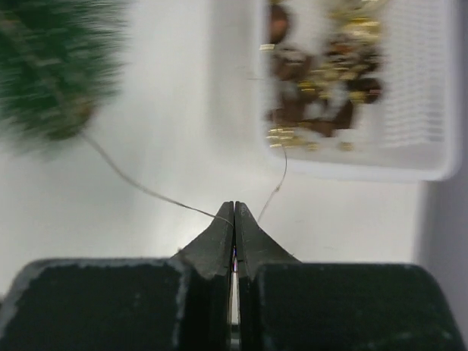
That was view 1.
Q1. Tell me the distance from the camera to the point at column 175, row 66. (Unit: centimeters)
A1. 36.1 cm

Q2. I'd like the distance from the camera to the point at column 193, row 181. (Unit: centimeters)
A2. 35.7 cm

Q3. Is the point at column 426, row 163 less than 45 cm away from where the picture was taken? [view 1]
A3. yes

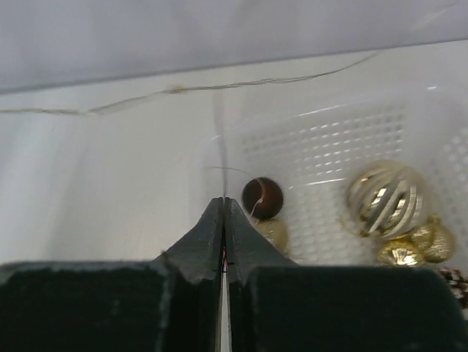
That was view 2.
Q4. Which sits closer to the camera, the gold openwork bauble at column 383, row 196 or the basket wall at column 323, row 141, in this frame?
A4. the gold openwork bauble

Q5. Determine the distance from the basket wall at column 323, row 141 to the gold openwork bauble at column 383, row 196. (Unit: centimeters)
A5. 8.6 cm

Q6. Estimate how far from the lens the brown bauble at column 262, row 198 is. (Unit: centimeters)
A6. 35.3 cm

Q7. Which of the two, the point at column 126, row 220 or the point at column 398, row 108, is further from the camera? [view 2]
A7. the point at column 126, row 220

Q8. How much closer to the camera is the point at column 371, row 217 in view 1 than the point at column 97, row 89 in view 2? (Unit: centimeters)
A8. 14.4 cm

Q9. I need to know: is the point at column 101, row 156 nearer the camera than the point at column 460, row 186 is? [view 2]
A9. no

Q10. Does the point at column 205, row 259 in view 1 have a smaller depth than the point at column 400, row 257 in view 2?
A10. yes

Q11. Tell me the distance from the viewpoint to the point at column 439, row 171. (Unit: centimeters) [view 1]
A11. 34.2 cm

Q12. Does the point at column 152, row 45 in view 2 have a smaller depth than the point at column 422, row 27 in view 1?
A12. no

